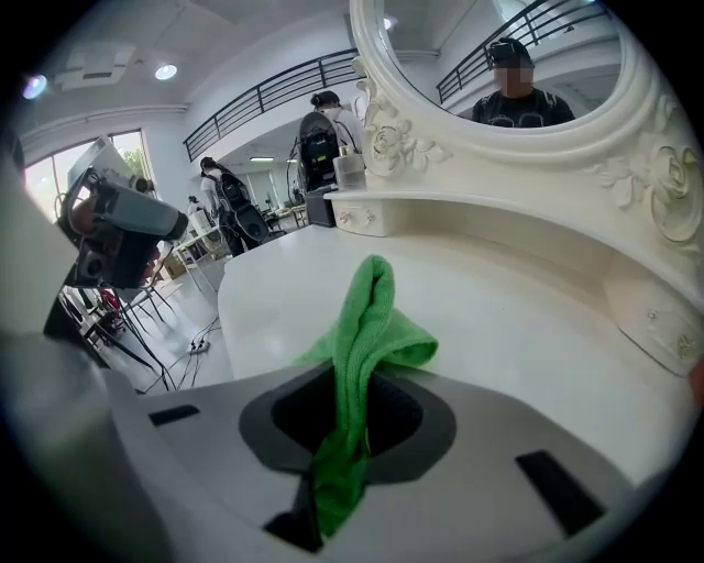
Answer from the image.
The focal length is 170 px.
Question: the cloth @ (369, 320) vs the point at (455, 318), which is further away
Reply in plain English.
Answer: The point at (455, 318) is further away.

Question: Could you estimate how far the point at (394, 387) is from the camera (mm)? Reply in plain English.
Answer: The depth is 69 mm.

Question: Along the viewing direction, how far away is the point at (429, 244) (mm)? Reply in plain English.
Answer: It's roughly 264 mm from the lens.

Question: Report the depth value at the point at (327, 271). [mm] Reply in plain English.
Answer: About 246 mm.

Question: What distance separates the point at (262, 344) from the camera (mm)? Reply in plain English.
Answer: Estimated at 147 mm.

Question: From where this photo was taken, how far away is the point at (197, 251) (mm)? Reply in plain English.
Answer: I'd estimate 2321 mm.

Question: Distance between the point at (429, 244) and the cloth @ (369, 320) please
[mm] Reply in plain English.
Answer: Close to 223 mm.

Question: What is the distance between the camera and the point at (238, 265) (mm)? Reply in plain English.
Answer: I'd estimate 348 mm.

